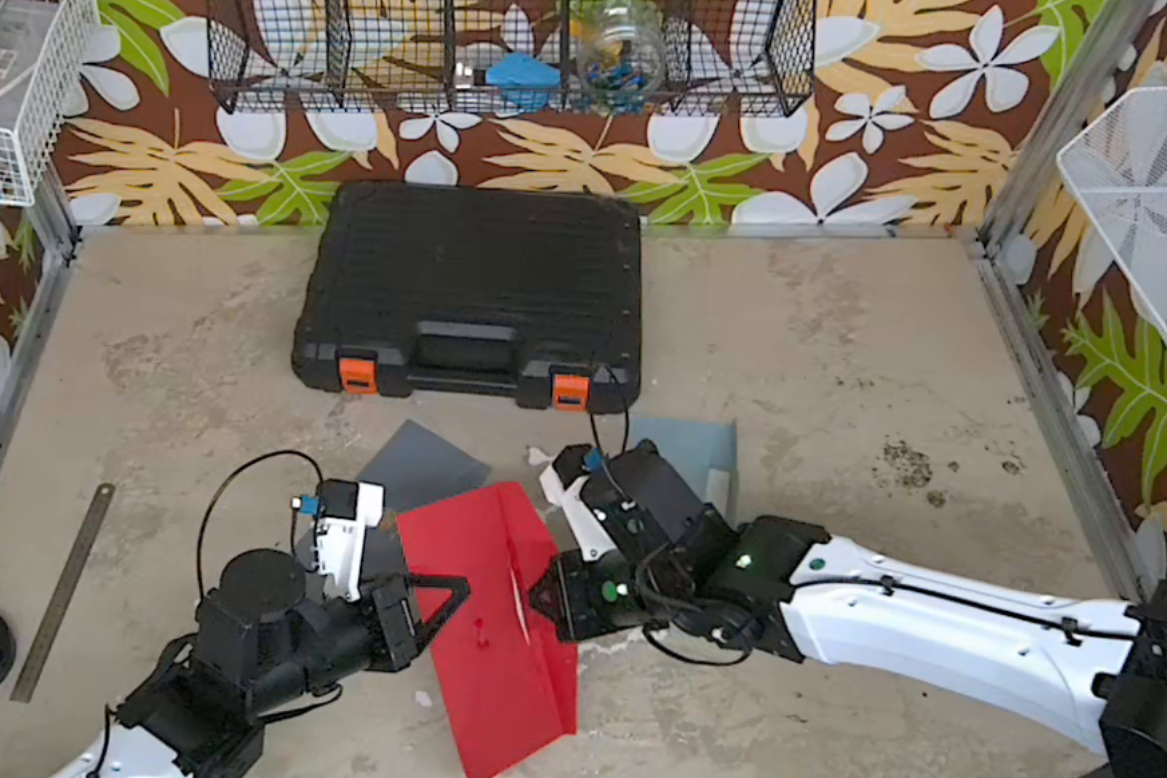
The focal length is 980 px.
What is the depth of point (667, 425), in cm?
105.2
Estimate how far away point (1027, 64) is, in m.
1.086
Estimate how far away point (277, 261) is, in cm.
120.4
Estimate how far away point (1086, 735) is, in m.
0.470
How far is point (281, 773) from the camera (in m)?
0.835
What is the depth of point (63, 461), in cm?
103.4
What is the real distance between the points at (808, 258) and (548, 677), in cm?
64.3
